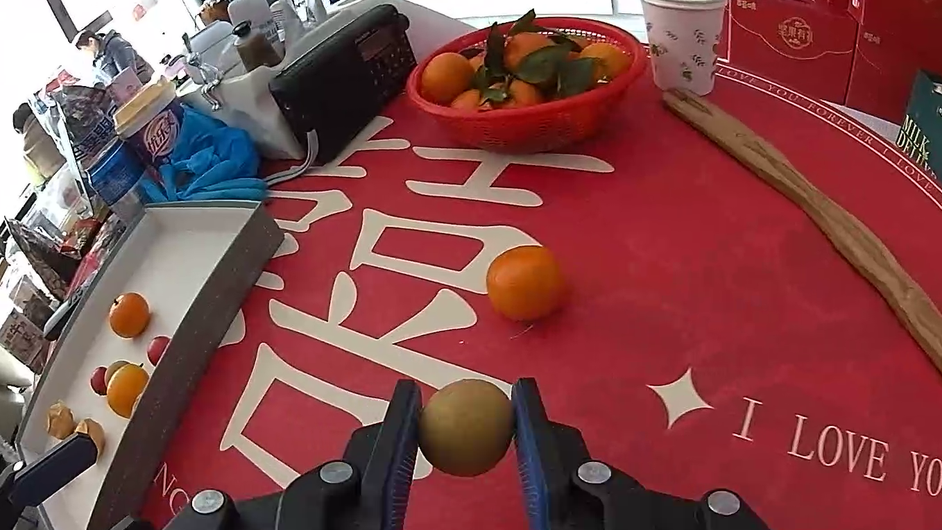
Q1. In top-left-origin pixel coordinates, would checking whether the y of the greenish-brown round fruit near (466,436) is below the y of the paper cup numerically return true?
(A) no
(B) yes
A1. (A) no

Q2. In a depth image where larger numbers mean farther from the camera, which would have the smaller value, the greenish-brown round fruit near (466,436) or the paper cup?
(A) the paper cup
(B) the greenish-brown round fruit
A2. (B) the greenish-brown round fruit

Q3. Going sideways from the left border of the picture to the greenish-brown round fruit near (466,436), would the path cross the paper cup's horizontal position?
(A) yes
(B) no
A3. (B) no

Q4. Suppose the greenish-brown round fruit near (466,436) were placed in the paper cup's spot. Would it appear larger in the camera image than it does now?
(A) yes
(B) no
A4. (B) no

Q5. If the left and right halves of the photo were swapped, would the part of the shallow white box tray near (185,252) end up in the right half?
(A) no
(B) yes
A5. (B) yes

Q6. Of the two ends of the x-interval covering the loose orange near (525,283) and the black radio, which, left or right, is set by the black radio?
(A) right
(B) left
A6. (B) left

